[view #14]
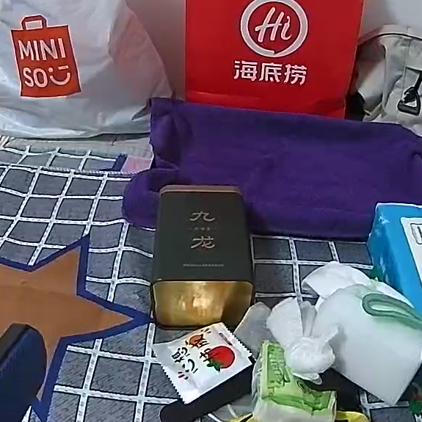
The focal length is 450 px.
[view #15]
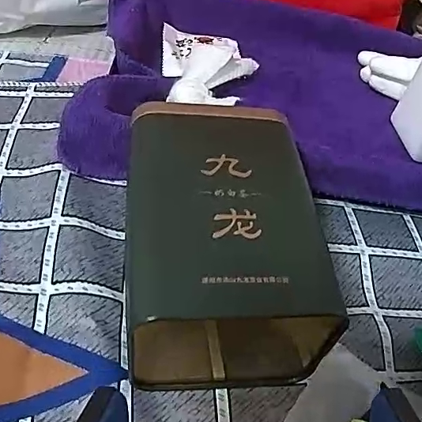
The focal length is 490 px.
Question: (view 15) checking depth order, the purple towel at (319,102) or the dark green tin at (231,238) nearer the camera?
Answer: dark green tin

